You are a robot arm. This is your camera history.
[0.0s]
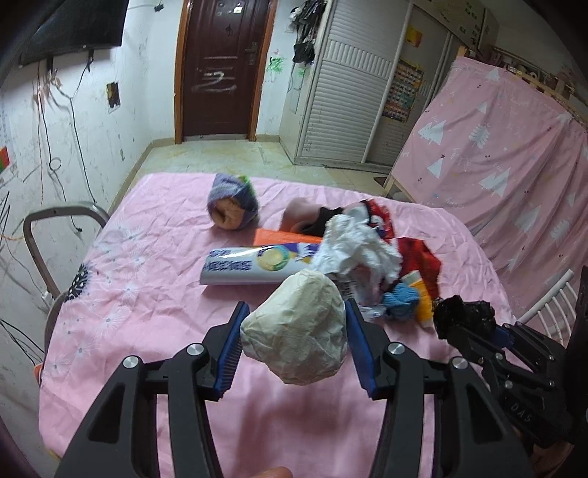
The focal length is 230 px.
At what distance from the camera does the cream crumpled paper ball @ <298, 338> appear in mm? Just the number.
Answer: 89
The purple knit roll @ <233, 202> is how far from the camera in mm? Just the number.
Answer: 208
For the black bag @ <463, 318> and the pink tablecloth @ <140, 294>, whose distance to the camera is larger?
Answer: pink tablecloth
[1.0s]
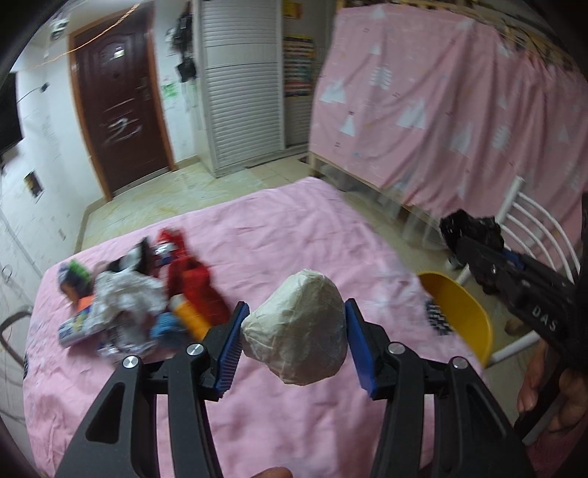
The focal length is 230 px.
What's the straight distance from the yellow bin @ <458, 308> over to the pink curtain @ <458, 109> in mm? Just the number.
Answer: 1130
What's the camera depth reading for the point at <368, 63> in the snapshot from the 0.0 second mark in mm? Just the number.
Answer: 1357
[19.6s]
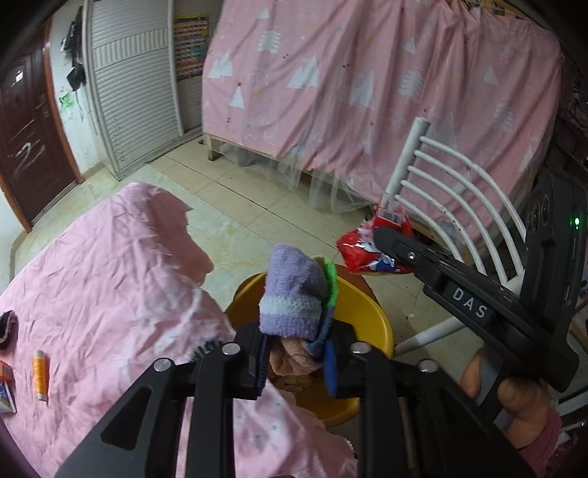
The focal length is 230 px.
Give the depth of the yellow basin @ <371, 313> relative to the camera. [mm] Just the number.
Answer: 314
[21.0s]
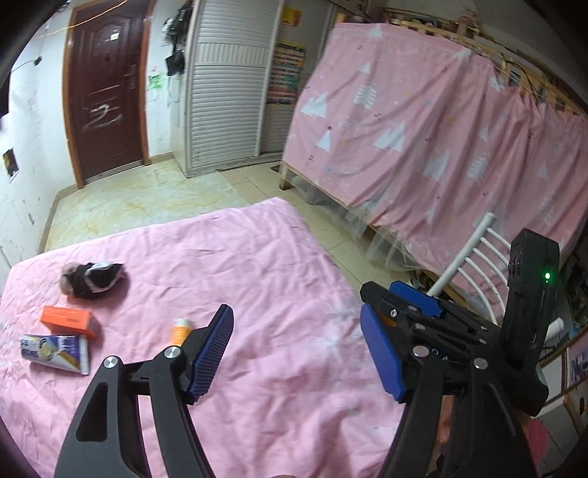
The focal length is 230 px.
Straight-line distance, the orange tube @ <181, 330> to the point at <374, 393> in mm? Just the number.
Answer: 201
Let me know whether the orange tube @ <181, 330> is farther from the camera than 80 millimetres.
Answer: yes
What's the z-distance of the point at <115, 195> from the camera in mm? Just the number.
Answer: 1497
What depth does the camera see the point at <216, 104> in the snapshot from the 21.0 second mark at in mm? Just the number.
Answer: 1522
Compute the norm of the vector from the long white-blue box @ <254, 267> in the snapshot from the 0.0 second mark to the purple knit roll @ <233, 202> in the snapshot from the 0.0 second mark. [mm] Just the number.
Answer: 74
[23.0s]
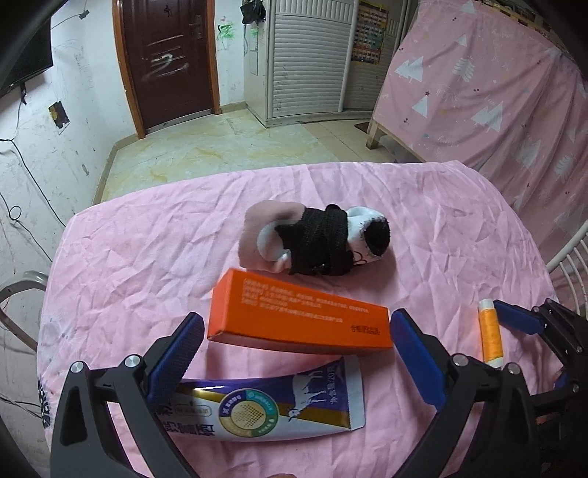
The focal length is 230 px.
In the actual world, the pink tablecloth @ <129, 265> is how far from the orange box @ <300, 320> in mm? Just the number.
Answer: 136
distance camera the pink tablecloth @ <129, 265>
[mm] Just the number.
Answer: 135
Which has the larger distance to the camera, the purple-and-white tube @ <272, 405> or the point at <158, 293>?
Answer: point at <158, 293>
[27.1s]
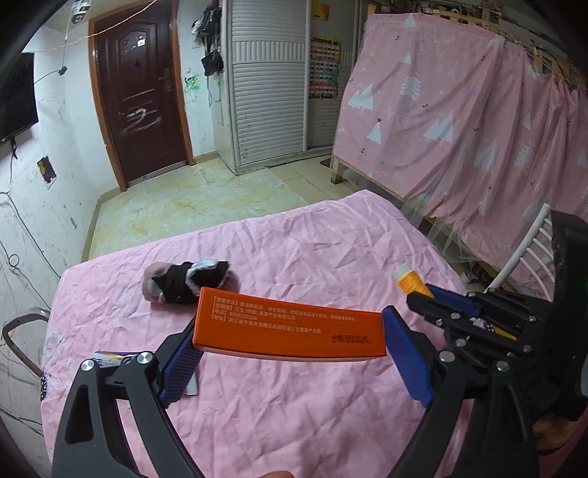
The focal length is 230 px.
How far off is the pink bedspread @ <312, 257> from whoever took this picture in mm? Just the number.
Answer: 268
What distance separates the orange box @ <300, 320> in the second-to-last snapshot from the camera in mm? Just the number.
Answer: 87
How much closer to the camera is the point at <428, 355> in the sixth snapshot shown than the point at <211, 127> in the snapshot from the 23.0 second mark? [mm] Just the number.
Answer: 1674
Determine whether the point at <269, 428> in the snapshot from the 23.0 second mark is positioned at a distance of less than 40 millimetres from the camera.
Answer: no
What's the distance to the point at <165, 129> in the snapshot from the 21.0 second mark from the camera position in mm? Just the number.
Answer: 1844
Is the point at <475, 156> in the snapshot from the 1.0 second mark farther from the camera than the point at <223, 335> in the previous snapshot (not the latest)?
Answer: yes
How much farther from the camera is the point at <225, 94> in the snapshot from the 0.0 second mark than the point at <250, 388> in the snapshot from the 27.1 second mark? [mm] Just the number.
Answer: 1667
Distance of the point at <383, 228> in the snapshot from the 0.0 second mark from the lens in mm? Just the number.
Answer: 248
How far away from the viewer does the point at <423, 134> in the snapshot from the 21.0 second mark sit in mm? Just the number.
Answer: 982
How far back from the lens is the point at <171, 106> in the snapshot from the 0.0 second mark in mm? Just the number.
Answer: 1699
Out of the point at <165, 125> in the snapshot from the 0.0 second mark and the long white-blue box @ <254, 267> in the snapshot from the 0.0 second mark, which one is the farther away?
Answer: point at <165, 125> in the snapshot from the 0.0 second mark
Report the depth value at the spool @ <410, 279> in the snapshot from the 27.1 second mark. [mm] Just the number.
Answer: 173
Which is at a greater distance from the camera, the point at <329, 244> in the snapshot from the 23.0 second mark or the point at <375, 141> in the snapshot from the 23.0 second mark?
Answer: point at <375, 141> in the snapshot from the 23.0 second mark
